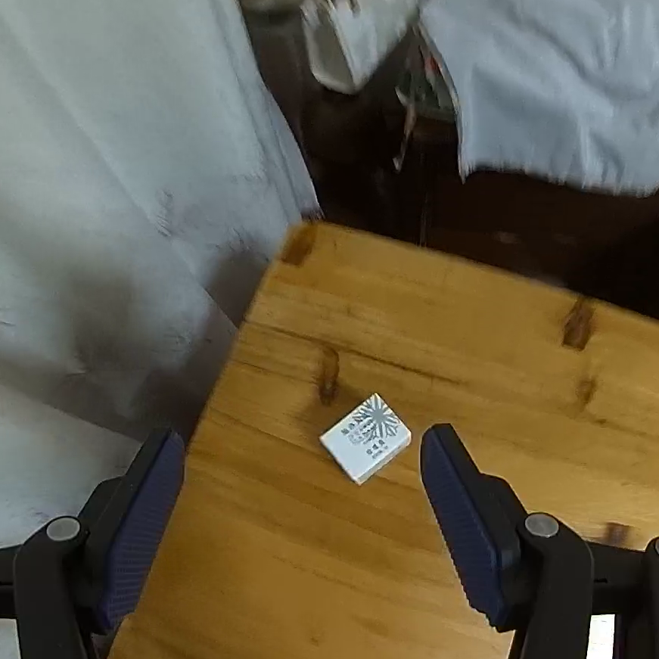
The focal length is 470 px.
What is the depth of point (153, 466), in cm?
10.0
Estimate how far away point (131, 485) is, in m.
0.09
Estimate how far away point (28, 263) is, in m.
0.28
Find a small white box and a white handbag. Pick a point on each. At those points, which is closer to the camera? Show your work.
Small white box: pixel (370, 436), depth ~ 25.2 cm
White handbag: pixel (362, 6), depth ~ 48.7 cm
Compare the depths: 25.2 < 48.7
Closer: small white box
